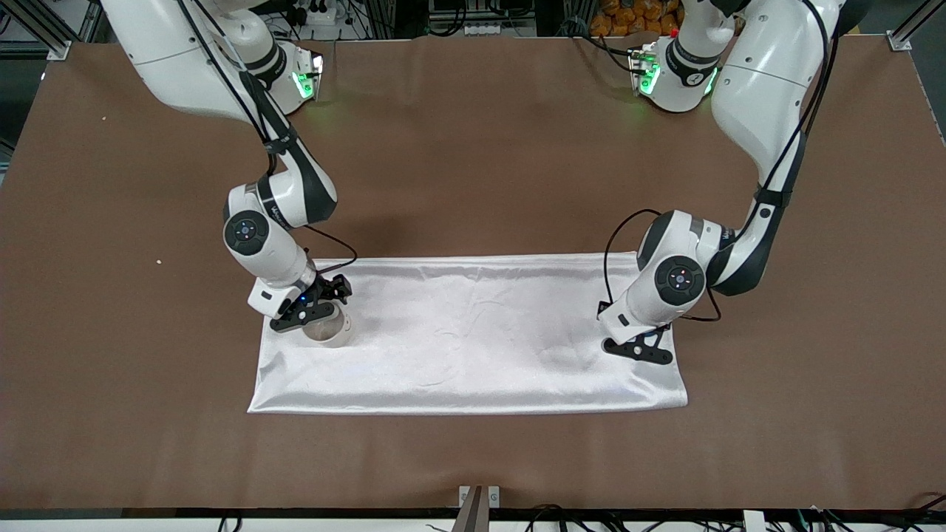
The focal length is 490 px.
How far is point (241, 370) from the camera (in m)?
1.05
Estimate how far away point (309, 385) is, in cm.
103.3
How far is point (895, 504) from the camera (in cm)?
93.6
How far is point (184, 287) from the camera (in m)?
1.12
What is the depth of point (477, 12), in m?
2.10
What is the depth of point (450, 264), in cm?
110.2
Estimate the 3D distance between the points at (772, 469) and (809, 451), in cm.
8.6
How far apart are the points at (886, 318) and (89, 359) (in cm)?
174.3
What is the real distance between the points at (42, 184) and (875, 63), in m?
2.19
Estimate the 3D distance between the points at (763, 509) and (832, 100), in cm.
102.0
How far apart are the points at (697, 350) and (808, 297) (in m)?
0.29
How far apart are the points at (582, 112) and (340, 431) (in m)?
0.96
